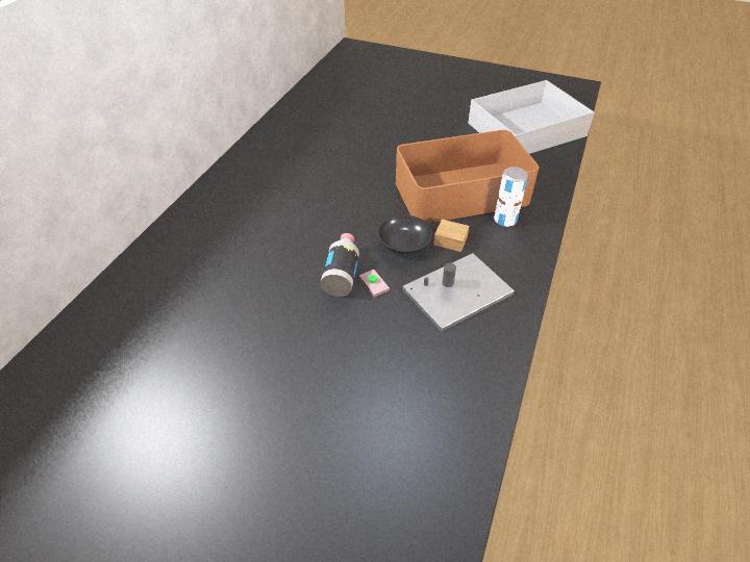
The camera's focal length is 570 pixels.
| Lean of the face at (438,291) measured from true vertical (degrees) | 90 |
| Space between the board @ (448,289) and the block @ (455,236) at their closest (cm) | 2.5 |
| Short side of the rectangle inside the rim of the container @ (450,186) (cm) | 17.4 |
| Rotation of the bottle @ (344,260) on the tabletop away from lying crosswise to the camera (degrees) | 83 |
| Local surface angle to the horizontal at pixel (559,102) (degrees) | 90 |
